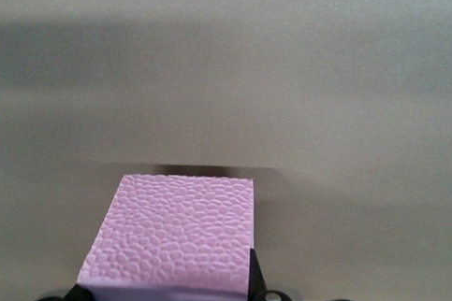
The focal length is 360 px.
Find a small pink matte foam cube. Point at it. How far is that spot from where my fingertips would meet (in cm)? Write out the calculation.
Where the fingertips would meet: pixel (178, 264), depth ≈ 16.4 cm
Small pink matte foam cube: pixel (166, 268), depth ≈ 12.1 cm
Ahead = object depth − fingertip depth = 12.1 − 16.4 = -4.3 cm
Right of the fingertips ≈ -0.1 cm
Down from the fingertips ≈ -1.4 cm
Straight-line distance = √(ahead² + right² + down²) = √((-4.3)² + (-0.1)² + (-1.4)²) = 4.5 cm
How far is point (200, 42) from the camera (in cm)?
15.9
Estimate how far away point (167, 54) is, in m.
0.16
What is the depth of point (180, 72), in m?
0.16
